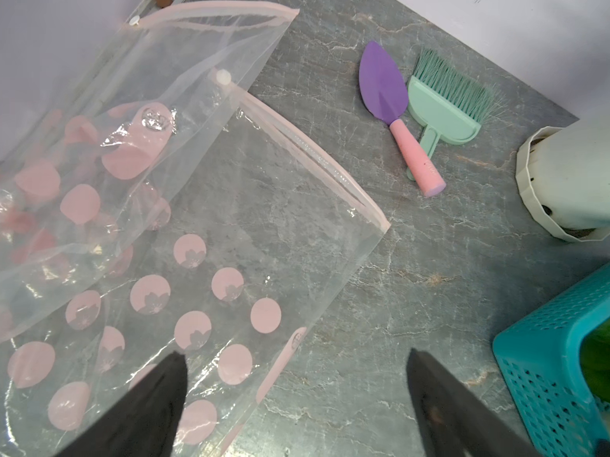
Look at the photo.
Operator: Am I, at my fingertips, closer than 0.37m to the teal perforated plastic basket near (536, 349)? True or false?
Robot: true
